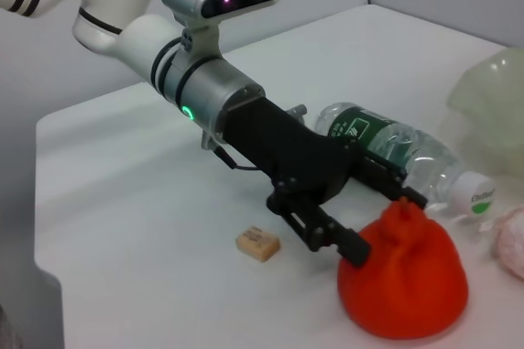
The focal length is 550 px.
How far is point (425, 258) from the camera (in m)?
0.353
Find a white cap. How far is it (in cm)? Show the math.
Pixel: (474, 189)
Endpoints: (465, 213), (478, 174)
Apparent span = √((478 - 465)² + (213 - 174)²) = 41 px
Real span ≈ 3.1 cm
Distance = focal length · real span / apparent span = 550 · 3.1 / 41 = 41.6 cm
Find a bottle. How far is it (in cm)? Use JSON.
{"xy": [437, 175], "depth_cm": 43.5}
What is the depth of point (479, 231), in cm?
43.0
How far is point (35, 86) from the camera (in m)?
0.874
